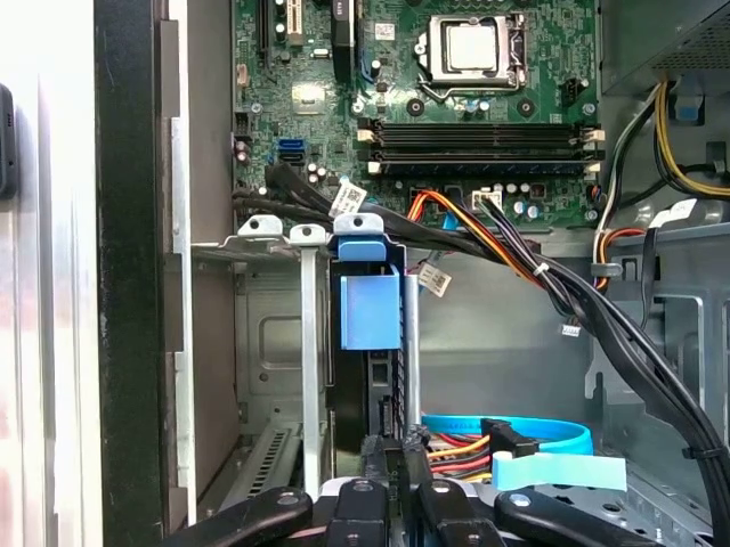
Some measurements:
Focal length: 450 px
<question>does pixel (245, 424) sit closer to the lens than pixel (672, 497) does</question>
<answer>nope</answer>
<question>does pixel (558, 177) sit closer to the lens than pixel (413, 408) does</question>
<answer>nope</answer>
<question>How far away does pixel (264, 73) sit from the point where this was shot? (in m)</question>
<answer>0.295 m</answer>
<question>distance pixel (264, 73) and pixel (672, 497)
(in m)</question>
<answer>0.341 m</answer>
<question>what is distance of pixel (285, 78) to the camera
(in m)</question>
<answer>0.296 m</answer>
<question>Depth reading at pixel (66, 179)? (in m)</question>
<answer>0.307 m</answer>
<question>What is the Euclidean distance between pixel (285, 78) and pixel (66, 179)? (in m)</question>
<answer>0.166 m</answer>
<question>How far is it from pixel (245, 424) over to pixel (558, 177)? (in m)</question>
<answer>0.268 m</answer>
